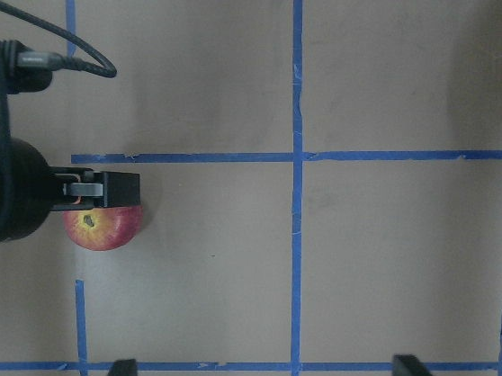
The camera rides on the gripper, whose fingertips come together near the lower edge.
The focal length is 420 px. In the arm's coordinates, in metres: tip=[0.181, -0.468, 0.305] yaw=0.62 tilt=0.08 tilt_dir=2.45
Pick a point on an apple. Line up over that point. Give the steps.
Apple: at (96, 228)
Spot straight below the gripper: (248, 257)
Error right in the image ≈ -0.149 m
Error up in the image ≈ 0.040 m
Image right, in the arm's axes = (cos(yaw), sin(yaw)) = (cos(0.62), sin(0.62)) = (0.814, 0.581)
Image up, in the arm's axes = (-sin(yaw), cos(yaw)) = (-0.581, 0.814)
Move = error right × image right + error up × image up = -0.149 × (0.814, 0.581) + 0.040 × (-0.581, 0.814) = (-0.145, -0.054) m
New position = tip + move = (0.181, -0.468) + (-0.145, -0.054) = (0.036, -0.522) m
Length of the move = √((-0.145)² + (-0.054)²) = 0.155 m
Lined up before the move (within 0.02 m)? 0.155 ≥ 0.02, so no
